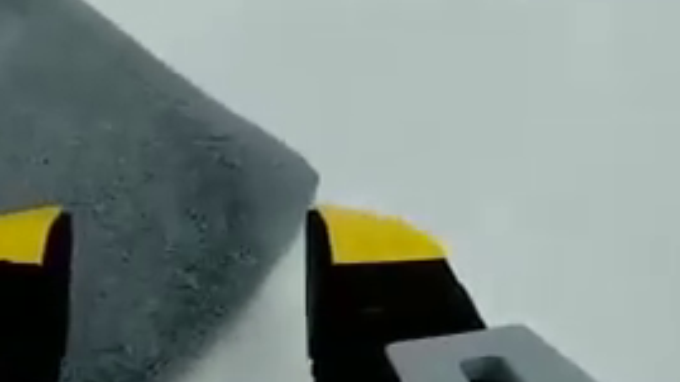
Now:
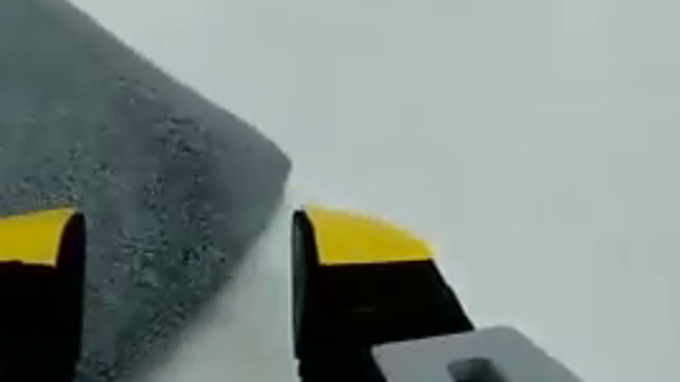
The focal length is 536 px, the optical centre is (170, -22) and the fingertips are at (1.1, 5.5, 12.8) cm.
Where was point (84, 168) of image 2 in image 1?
[129, 179]
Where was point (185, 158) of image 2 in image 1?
[225, 172]
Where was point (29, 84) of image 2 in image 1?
[73, 98]
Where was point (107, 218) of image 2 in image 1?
[151, 226]
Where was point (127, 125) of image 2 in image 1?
[169, 140]
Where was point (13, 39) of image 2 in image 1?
[56, 53]
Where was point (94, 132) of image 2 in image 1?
[138, 147]
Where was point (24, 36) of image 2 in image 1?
[66, 51]
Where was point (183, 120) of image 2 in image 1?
[221, 136]
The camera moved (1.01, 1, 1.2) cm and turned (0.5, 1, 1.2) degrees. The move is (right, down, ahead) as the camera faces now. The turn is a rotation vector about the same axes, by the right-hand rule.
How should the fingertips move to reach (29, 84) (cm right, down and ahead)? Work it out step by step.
Same point in image 1: (73, 98)
Lens distortion: too large to triangulate
Estimated depth ≈ 19.2 cm
Right of the camera ≈ -5.3 cm
Down from the camera ≈ 4.0 cm
Offset = (right, down, depth) − fingertips = (-5.3, 4.0, 19.2) − (1.1, 5.5, 12.8) = (-6.4, -1.5, 6.4) cm
Between the fingers? no
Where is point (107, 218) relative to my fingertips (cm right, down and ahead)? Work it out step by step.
Same point in image 1: (151, 226)
Lens distortion: too large to triangulate
Estimated depth ≈ 15.3 cm
Right of the camera ≈ -2.0 cm
Down from the camera ≈ 7.4 cm
Offset = (right, down, depth) − fingertips = (-2.0, 7.4, 15.3) − (1.1, 5.5, 12.8) = (-3.1, 1.9, 2.5) cm
Between the fingers? no
